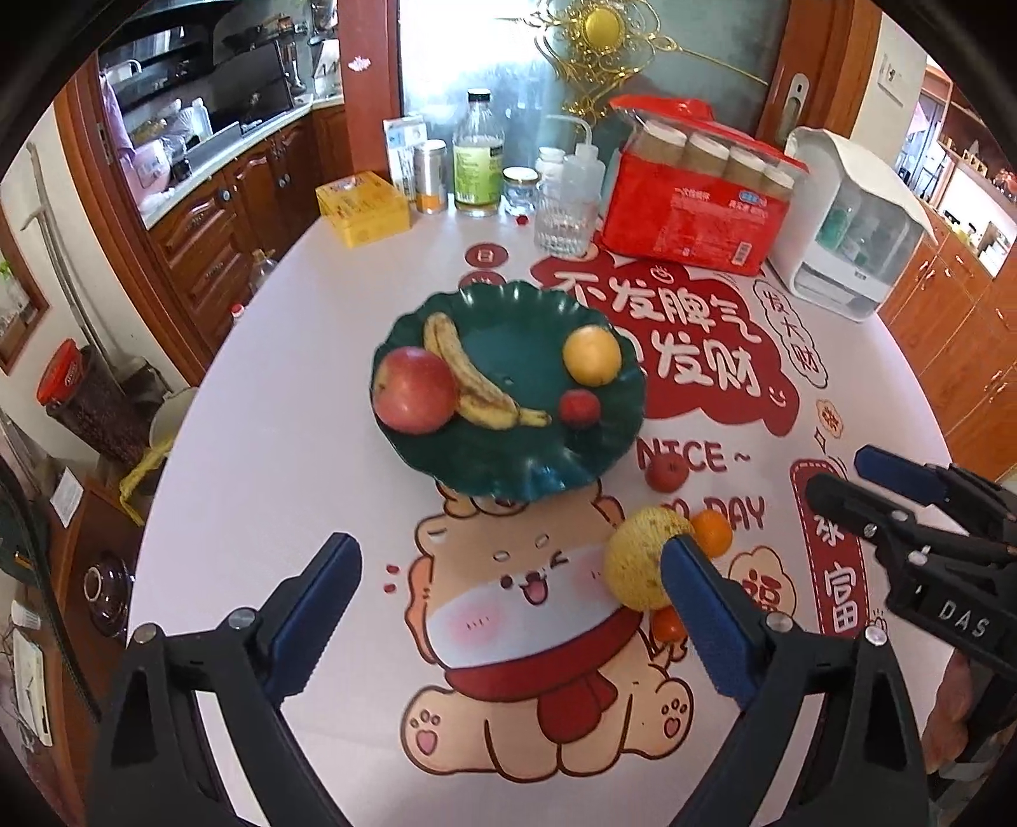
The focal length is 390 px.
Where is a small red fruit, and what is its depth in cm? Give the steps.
Pixel: (580, 406)
Opposite edges: (559, 409), (600, 409)
Apparent size = 600 - 559 = 41 px
Actual size ~ 3.4 cm
Depth = focal length * actual size / apparent size = 390 * 3.4 / 41 = 32.3 cm
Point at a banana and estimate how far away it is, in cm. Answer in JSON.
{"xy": [485, 406], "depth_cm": 29.7}
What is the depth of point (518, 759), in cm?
19.5
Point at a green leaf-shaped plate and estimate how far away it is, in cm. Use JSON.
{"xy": [513, 328], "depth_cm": 38.5}
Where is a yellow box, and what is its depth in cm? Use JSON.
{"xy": [361, 205], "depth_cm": 45.8}
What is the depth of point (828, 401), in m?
0.382
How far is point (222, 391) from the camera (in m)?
0.337
